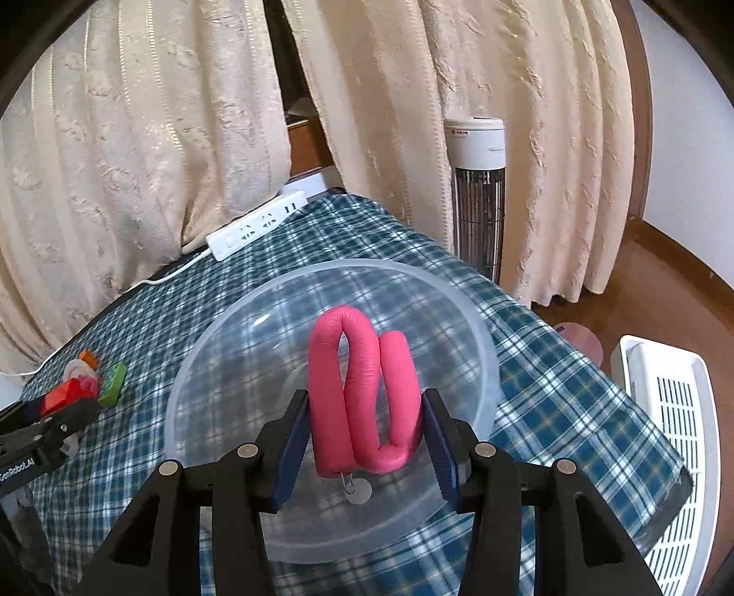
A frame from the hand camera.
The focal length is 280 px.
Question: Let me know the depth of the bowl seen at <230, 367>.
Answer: Its depth is about 23.0 cm.

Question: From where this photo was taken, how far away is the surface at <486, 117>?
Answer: Close to 53.7 cm.

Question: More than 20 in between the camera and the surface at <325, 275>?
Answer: No

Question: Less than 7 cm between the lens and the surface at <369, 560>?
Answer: No

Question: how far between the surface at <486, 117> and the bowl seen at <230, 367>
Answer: I get 77.3 cm.

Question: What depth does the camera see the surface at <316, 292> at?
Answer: Its depth is about 27.2 cm.

